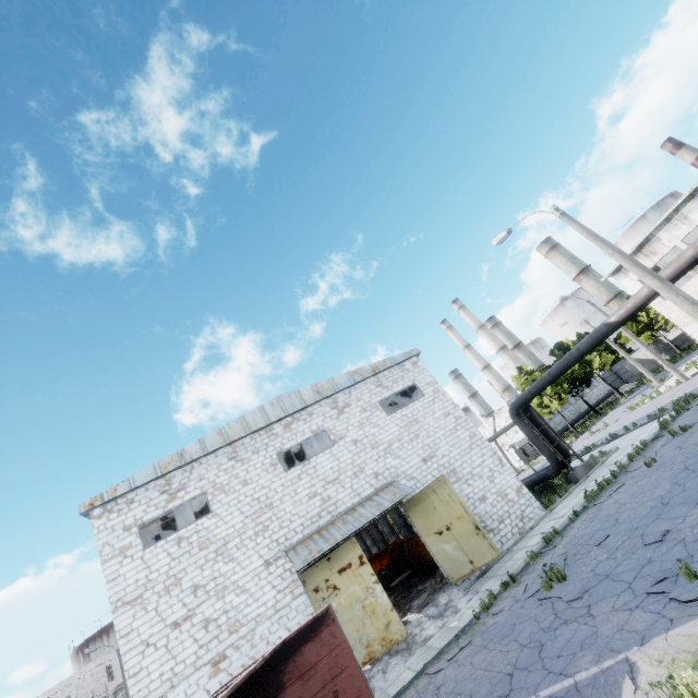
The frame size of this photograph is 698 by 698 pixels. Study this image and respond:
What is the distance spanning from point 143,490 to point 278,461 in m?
6.04

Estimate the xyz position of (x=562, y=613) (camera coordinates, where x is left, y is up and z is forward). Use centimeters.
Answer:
(-517, -642, 847)

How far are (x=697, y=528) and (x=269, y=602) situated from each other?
14113 mm

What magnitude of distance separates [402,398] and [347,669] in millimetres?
18534

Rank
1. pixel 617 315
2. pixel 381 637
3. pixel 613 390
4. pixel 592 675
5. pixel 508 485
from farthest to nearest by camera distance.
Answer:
1. pixel 613 390
2. pixel 508 485
3. pixel 617 315
4. pixel 381 637
5. pixel 592 675

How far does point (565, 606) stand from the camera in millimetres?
8641

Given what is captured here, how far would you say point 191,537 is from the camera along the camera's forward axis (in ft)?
49.1

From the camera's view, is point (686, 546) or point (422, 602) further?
point (422, 602)

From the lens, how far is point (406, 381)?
21.5 m

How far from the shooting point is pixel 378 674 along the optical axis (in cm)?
1237

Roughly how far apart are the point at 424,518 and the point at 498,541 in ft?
12.9

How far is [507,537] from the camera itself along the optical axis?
17.0m

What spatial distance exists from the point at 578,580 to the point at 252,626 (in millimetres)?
11687

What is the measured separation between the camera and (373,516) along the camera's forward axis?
49.7 feet

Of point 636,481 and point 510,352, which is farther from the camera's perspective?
point 510,352

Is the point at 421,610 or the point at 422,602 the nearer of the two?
the point at 421,610

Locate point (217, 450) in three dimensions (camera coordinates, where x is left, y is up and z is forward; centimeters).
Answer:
(650, -504, 1725)

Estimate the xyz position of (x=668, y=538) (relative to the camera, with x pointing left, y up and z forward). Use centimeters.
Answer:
(-768, -456, 841)

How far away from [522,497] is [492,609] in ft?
27.7

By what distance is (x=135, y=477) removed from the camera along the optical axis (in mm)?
15727

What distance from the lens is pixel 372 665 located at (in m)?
13.1

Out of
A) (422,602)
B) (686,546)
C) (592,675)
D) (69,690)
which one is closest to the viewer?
(592,675)

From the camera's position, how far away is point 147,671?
12391 mm
